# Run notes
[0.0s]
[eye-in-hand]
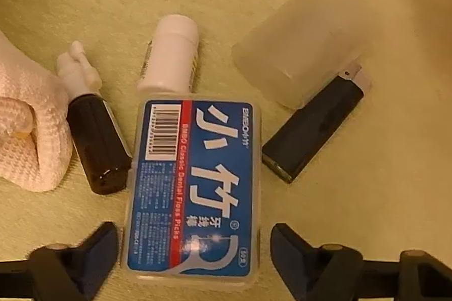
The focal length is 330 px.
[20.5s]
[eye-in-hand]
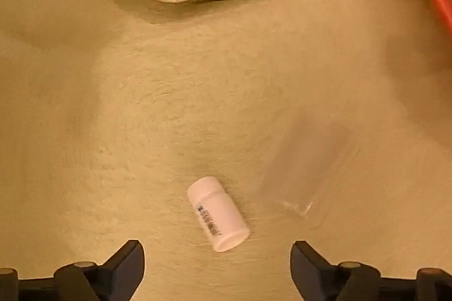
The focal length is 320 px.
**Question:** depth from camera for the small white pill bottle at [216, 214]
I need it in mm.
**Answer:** 206

